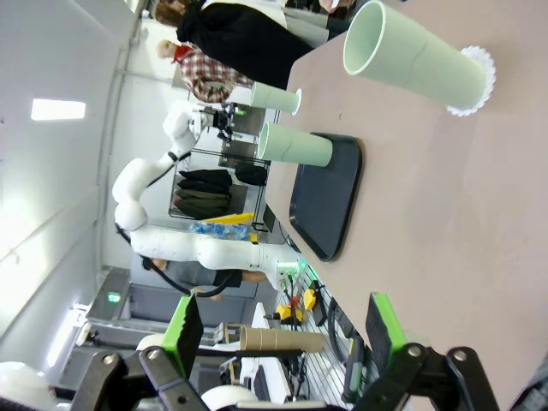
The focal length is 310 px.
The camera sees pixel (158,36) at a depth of 368 cm.
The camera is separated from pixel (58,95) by 236 cm.
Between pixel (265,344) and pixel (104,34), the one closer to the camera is pixel (265,344).
